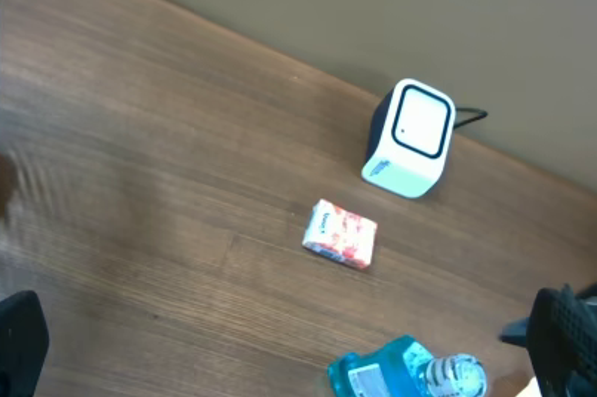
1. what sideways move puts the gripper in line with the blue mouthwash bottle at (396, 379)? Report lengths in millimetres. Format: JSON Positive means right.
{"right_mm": 81}
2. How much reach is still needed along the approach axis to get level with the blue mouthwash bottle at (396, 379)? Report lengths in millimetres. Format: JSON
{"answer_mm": 178}
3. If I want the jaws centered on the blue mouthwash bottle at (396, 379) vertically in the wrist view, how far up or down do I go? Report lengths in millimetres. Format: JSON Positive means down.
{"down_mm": 248}
